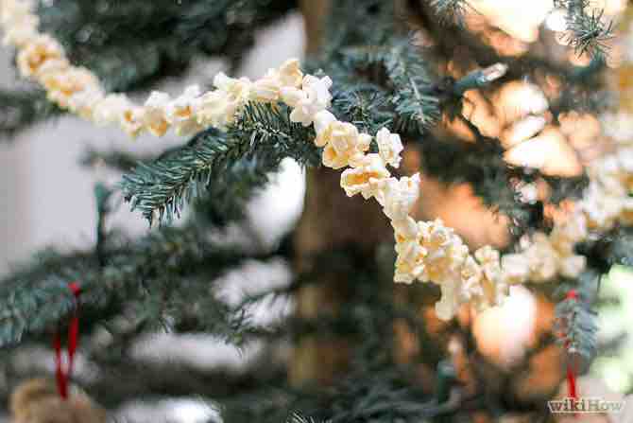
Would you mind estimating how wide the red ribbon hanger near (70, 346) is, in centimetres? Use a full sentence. The width across the red ribbon hanger near (70, 346) works out to 1.5 cm.
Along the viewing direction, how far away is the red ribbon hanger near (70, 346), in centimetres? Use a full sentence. Judging by eye, the red ribbon hanger near (70, 346) is 61.6 cm from the camera.
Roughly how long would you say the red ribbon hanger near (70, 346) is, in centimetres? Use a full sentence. End to end, the red ribbon hanger near (70, 346) spans about 7.2 cm.
